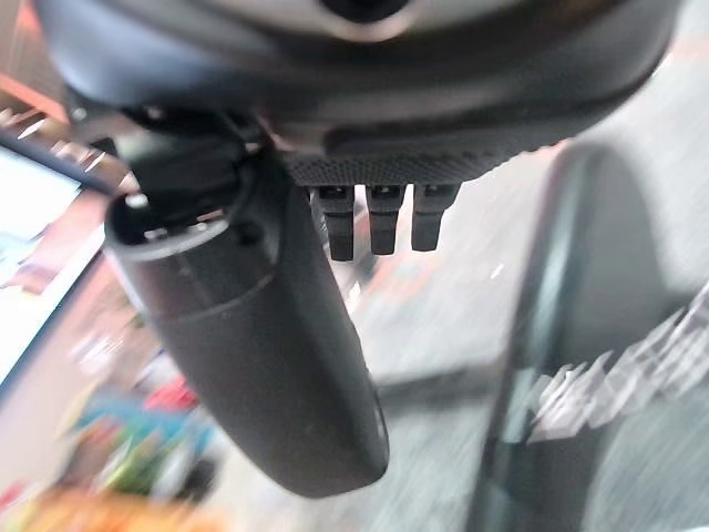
The estimated depth of the spot at pixel <382, 453> from the camera is 4.4 inches.
Along the camera's viewing axis, the spot at pixel <617, 17> is 1.7 inches out.
The range from the camera to the spot at pixel <247, 431> is 3.1 inches.
With the spot at pixel <445, 33> set to zero depth, the spot at pixel <696, 365> sits at 4.1 inches.
distance from the spot at pixel <350, 323> to the spot at pixel <617, 17> is roughly 2.9 inches
The scene depth at the spot at pixel <450, 169> is 2.7 inches.
The spot at pixel <450, 169> lies at a distance from the spot at pixel <445, 33> of about 1.2 inches.
Relative to the camera, the spot at pixel <350, 323> sits at a depth of 3.5 inches.
